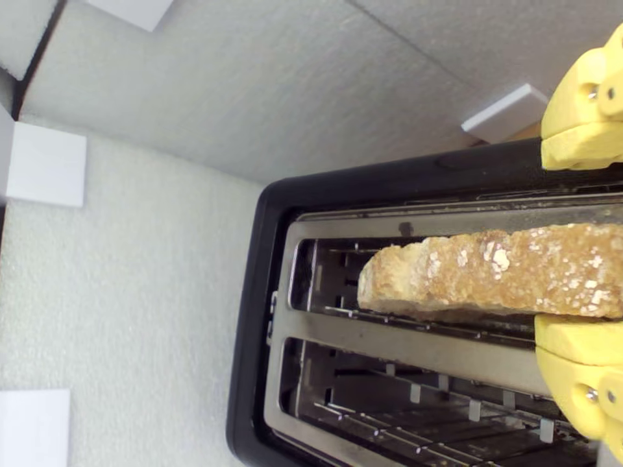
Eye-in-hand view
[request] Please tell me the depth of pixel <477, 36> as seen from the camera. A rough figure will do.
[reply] 39cm
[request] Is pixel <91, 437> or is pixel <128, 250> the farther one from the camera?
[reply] pixel <128, 250>
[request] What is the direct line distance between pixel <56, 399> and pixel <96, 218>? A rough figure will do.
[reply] 16cm
